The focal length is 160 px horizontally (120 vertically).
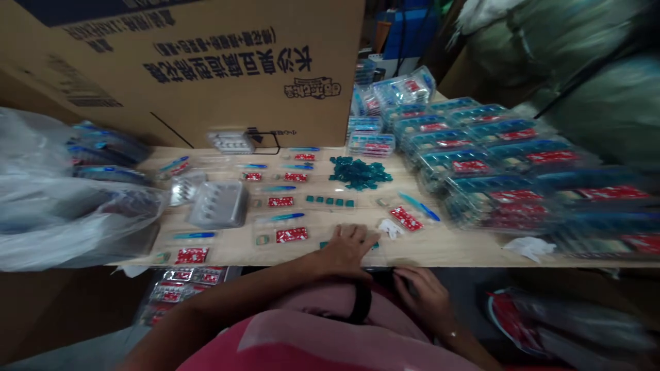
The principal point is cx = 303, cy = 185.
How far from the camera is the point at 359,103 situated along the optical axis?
61.8cm

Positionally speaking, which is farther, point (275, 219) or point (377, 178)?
point (377, 178)

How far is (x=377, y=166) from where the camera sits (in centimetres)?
52.5

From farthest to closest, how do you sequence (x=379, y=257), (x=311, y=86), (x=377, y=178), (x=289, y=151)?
(x=289, y=151), (x=377, y=178), (x=311, y=86), (x=379, y=257)

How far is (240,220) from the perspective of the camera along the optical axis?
426mm

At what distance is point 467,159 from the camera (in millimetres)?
395

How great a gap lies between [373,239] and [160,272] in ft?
4.712

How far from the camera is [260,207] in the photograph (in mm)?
467

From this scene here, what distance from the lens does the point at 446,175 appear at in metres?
0.387

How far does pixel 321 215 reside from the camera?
1.426ft

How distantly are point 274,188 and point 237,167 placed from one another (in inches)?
7.65

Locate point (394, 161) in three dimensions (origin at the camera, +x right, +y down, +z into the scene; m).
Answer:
(0.305, -0.109, 0.551)

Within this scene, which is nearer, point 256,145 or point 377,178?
point 377,178

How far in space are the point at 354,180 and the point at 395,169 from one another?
0.154m

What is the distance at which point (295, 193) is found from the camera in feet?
1.574

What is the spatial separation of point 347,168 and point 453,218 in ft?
1.000

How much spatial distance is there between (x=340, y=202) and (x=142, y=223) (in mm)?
486

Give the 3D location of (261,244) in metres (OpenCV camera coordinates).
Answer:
(-0.102, 0.182, 0.387)

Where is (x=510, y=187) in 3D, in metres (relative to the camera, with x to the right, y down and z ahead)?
(0.429, 0.004, 0.340)

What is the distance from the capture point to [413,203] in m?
0.430

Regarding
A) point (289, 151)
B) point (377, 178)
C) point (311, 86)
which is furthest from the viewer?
point (289, 151)

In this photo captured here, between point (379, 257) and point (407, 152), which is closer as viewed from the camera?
point (379, 257)

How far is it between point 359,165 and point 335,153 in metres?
0.127
